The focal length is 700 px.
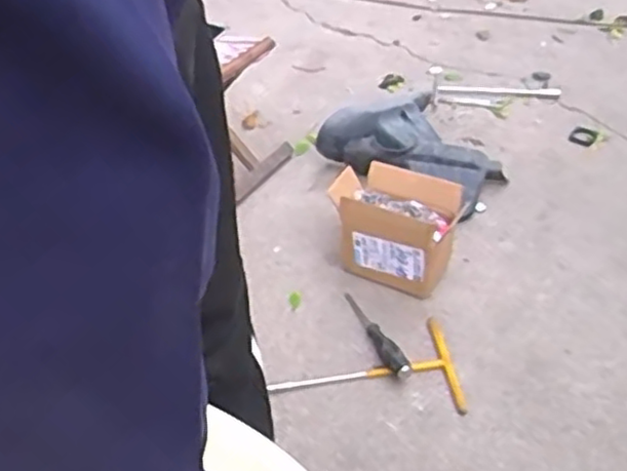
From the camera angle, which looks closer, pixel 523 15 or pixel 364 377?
pixel 364 377

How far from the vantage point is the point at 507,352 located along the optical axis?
1081 millimetres

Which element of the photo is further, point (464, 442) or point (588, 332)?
point (588, 332)

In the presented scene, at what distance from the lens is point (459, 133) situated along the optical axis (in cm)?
155.3

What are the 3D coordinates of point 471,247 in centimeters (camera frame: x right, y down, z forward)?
(28.9, 2.3, 128.1)

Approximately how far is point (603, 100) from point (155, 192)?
168.7 centimetres

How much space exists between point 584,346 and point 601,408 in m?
0.115

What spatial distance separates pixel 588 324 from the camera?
44.31 inches

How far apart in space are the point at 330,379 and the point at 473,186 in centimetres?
49.8

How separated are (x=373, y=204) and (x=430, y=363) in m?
0.271

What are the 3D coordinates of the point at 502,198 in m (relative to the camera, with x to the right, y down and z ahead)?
(0.371, -0.072, 1.372)

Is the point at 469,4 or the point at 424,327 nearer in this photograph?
the point at 424,327

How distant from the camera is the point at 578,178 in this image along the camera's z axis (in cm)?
139.8

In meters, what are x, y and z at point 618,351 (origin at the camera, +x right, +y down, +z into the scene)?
(0.479, 0.182, 1.093)

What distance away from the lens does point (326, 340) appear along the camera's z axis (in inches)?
43.63

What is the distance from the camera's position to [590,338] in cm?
110.6

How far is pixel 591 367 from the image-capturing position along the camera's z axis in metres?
1.070

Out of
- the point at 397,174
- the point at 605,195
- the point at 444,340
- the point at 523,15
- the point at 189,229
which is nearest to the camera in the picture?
the point at 189,229

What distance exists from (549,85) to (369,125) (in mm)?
572

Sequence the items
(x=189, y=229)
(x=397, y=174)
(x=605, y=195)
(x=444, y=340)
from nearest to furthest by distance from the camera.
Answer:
(x=189, y=229), (x=444, y=340), (x=397, y=174), (x=605, y=195)

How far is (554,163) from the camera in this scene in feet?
4.733

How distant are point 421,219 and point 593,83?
0.808 metres

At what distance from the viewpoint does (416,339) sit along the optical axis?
3.637 feet
